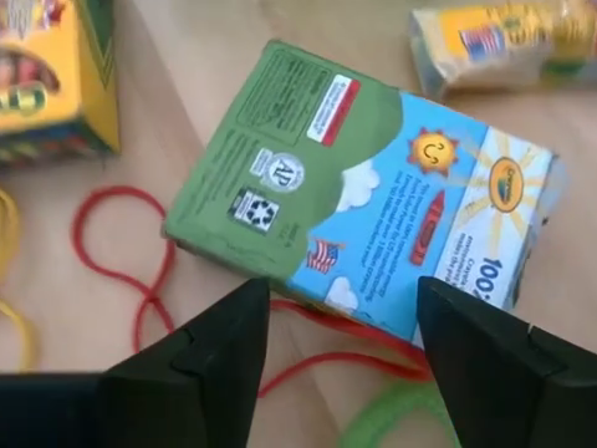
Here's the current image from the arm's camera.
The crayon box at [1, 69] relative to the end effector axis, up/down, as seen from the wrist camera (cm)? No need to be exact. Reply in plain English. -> A correction of 6 centimeters up.
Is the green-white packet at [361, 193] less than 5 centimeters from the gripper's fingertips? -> yes
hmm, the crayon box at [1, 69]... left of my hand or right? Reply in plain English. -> The crayon box at [1, 69]? left.
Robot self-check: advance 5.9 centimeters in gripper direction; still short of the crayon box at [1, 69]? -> no
